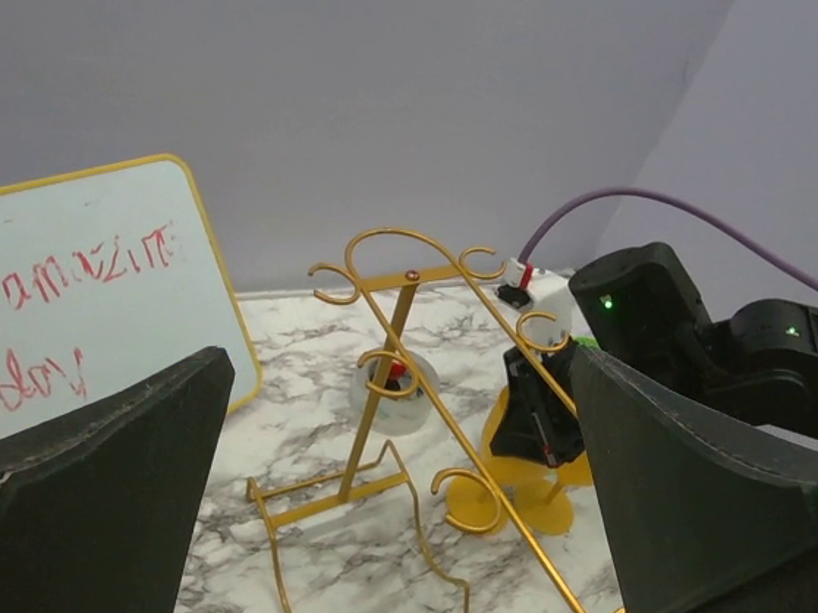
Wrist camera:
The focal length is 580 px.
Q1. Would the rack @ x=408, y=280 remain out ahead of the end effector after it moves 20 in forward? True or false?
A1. false

